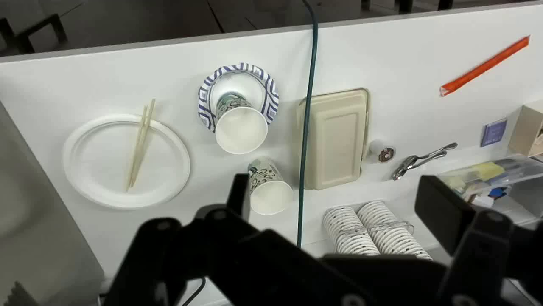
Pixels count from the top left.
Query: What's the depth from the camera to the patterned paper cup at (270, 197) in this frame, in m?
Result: I'd estimate 0.622 meters.
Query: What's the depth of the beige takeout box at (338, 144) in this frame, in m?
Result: I'd estimate 0.635 meters.
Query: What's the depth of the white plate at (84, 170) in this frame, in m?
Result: I'd estimate 0.604 meters.
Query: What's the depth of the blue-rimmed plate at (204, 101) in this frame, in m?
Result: I'd estimate 0.564 meters.
